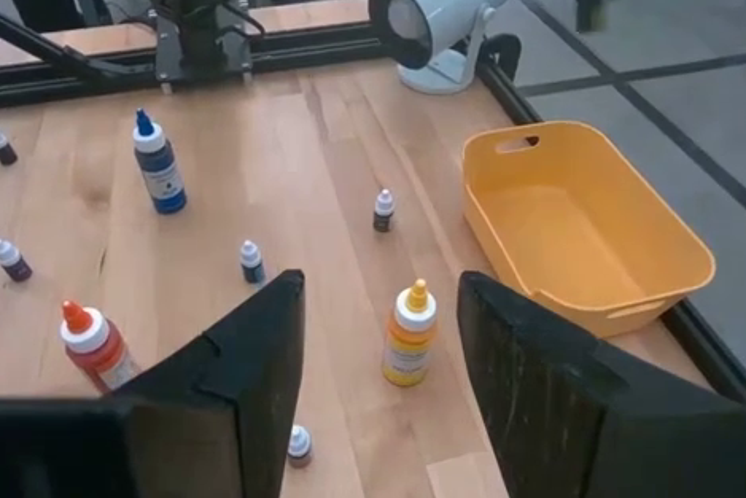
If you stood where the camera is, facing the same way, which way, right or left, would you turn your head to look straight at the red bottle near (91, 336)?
Left.
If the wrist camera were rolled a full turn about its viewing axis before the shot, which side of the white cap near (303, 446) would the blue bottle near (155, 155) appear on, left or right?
Left.
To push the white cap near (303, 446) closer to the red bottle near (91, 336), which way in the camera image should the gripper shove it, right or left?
Left.
